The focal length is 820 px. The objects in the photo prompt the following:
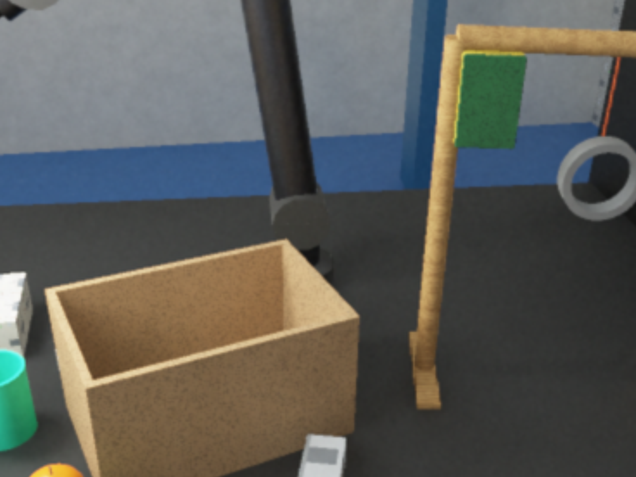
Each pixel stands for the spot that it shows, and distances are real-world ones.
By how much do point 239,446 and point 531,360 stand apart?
445mm

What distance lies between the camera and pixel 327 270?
4.194 feet

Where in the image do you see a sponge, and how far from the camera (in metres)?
(489,99), 0.900 metres

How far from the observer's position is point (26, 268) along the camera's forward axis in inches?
52.51

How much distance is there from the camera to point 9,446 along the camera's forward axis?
966 mm

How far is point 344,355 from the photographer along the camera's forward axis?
0.932 metres

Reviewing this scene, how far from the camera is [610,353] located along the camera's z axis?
1.148m

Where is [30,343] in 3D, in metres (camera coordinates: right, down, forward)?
(-0.396, 0.145, 1.155)

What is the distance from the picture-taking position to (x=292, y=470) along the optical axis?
36.87 inches

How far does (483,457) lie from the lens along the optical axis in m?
0.958

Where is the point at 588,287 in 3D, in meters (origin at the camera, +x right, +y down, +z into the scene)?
(0.438, 0.080, 1.308)

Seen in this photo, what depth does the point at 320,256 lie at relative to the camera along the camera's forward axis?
1.313 m
